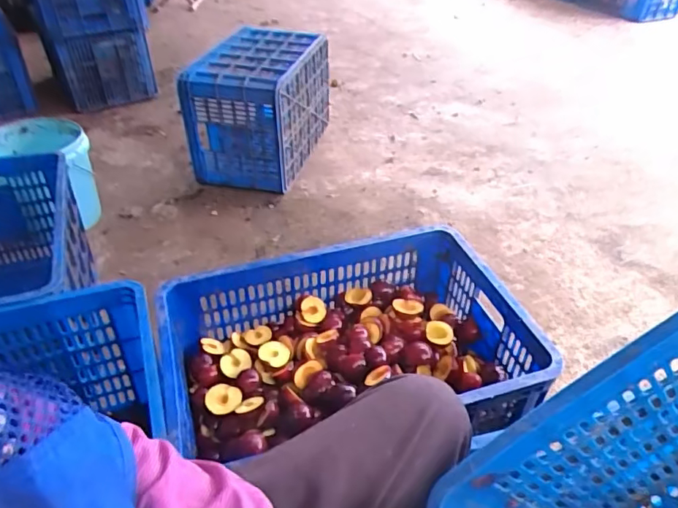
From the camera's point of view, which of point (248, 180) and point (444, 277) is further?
point (248, 180)

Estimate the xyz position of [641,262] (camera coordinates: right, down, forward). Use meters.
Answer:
(0.783, 0.022, 1.337)

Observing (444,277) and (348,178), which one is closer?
(444,277)

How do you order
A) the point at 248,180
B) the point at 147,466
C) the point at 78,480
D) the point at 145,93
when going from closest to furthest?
the point at 78,480 < the point at 147,466 < the point at 248,180 < the point at 145,93

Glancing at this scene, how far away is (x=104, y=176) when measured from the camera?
1752 millimetres

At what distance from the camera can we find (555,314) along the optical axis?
3.973 ft

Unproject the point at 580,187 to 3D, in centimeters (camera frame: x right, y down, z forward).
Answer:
(76.9, -21.3, 164.6)

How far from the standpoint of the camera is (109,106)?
2.150 metres

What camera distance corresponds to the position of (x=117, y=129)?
2.013 m

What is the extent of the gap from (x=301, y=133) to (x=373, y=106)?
54.9cm

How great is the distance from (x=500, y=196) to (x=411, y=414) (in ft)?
4.114

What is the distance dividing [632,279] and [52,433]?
51.97 inches

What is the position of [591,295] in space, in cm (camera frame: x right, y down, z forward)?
(61.7, 10.1, 126.4)

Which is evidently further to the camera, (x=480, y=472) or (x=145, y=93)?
(x=145, y=93)

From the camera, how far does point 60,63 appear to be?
6.735ft

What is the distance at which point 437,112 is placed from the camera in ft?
6.848

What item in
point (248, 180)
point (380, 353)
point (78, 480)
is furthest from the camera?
point (248, 180)

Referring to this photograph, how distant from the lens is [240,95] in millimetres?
1490

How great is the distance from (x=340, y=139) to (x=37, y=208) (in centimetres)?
106.6

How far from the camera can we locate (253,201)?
1.592 metres

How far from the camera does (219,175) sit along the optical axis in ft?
5.327

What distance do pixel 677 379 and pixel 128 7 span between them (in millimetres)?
2178

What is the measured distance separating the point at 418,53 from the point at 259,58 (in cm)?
122.4
